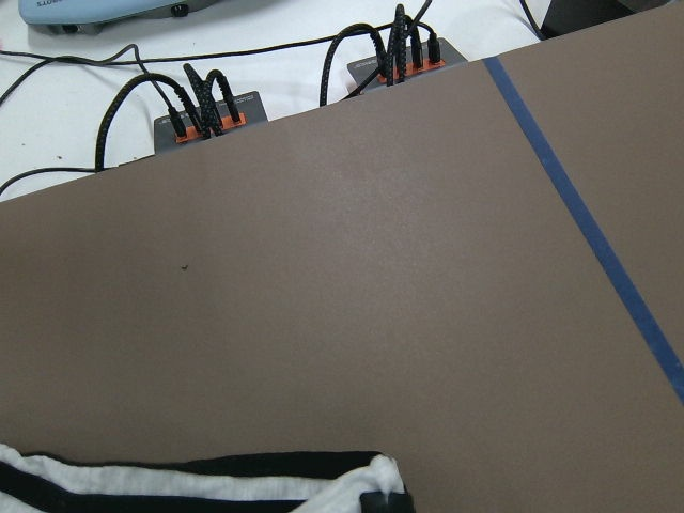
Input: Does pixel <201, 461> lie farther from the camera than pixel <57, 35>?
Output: No.
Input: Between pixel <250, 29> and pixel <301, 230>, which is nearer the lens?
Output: pixel <301, 230>
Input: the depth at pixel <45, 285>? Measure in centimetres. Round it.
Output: 27
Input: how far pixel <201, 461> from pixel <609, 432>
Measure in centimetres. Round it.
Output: 19
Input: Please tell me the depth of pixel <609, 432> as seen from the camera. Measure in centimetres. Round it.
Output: 23
